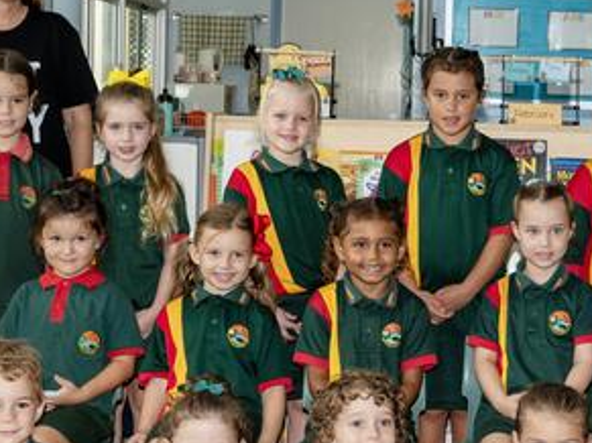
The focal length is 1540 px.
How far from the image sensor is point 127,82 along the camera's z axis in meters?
4.08

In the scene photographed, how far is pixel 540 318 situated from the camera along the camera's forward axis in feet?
11.8

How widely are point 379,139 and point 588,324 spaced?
1376 mm

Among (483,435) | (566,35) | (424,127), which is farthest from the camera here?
(566,35)

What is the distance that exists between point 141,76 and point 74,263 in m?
1.53

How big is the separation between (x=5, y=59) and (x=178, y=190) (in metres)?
0.54

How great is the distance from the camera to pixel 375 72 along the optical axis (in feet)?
46.5

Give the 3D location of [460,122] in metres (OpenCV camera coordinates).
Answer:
(0.43, -0.26, 3.99)

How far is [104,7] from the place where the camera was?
11.8 meters

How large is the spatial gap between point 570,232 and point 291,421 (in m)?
0.85

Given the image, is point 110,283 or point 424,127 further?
point 424,127

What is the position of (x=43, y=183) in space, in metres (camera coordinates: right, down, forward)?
(-0.64, -0.10, 4.00)

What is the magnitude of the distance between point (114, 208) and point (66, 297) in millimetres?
378

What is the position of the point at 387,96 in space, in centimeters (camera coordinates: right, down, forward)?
(85, -116, 1430)

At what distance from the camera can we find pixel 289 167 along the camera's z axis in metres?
3.97

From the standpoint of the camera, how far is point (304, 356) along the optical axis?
3.65m

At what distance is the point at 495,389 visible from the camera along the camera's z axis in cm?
354

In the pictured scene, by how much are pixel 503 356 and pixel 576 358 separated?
0.17m

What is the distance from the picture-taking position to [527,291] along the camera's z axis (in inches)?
142

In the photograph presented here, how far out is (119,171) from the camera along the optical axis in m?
4.03

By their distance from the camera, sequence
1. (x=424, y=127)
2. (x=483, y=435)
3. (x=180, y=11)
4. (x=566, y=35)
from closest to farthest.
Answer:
1. (x=483, y=435)
2. (x=424, y=127)
3. (x=566, y=35)
4. (x=180, y=11)

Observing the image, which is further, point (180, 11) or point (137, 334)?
point (180, 11)

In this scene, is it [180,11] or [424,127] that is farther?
[180,11]
